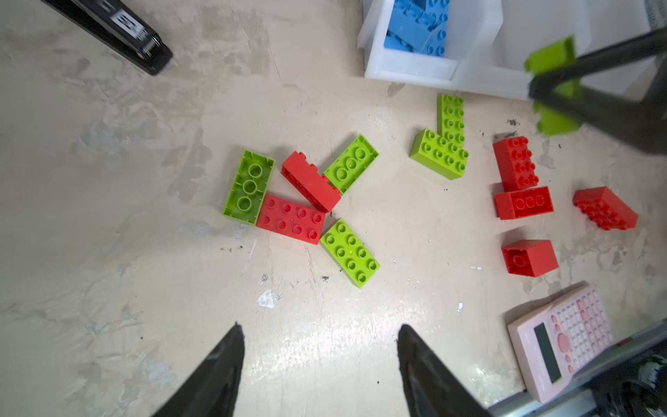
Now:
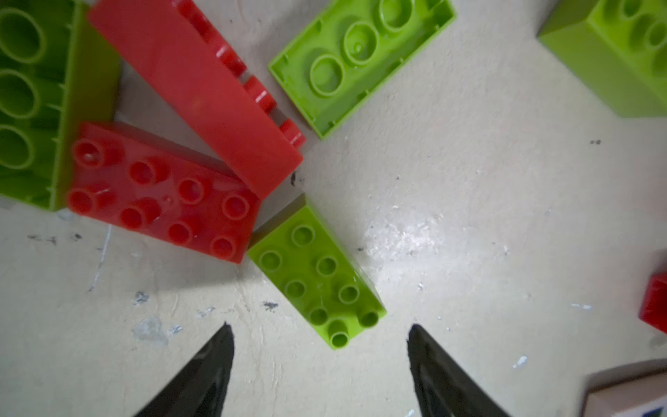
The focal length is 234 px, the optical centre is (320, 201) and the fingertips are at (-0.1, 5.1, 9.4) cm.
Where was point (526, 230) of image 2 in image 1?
[433, 229]
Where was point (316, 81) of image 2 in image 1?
[338, 176]
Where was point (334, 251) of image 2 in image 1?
[354, 234]
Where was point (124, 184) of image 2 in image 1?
[279, 213]
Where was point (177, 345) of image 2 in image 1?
[279, 308]
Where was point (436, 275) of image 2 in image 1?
[400, 255]
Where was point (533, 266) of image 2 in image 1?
[443, 247]
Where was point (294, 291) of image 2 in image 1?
[340, 253]
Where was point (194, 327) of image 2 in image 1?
[288, 294]
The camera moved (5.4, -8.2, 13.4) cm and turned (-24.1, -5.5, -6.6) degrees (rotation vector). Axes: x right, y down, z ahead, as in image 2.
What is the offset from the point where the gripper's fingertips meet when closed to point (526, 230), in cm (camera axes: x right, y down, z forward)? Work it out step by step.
Match in image 1: (433, 229)
Lens distortion: small
With the camera's turn undone = (433, 229) rotated by (24.1, 5.5, 6.6) degrees = (468, 143)
Disparity in y = 143 - 230 = -87 px
Pixels from centre = 143 - 201 = -58 px
Depth = (focal length × move down - pixels from centre × move ahead) / disparity = (234 × (-8.2) - (-58) × 13.4) / (-87) = (-1918.8 - (-777.2)) / (-87) = -1141.6 / (-87) = 13.1 cm
Right of the camera = (x - centre x) × depth / focal length = (526 - 320) × 13.1 / 234 = 11.5 cm
Down from the camera = (y - centre y) × depth / focal length = (230 - 201) × 13.1 / 234 = 1.6 cm
Offset = (right, down, depth) - fingertips = (11.5, 1.6, 13.1) - (-0.1, 5.1, 9.4) = (11.6, -3.5, 3.7) cm
Would the fingertips close on that exact spot? no
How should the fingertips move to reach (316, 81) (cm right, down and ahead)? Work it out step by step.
Match in image 1: (338, 176)
Lens distortion: small
With the camera's turn undone = (338, 176) rotated by (24.1, 5.5, 6.6) degrees = (375, 68)
Disparity in x = 375 - 316 = 59 px
Pixels from centre = 375 - 320 = 55 px
Depth = (focal length × move right - pixels from centre × move ahead) / disparity = (234 × 5.4 - 55 × 13.4) / 59 = (1263.6 - 737) / 59 = 526.6 / 59 = 8.9 cm
Right of the camera ≈ -0.2 cm
Down from the camera ≈ -4.2 cm
Offset = (right, down, depth) - fingertips = (-0.2, -4.2, 8.9) - (-0.1, 5.1, 9.4) = (-0.1, -9.3, -0.5) cm
Would the fingertips close on that exact spot? no
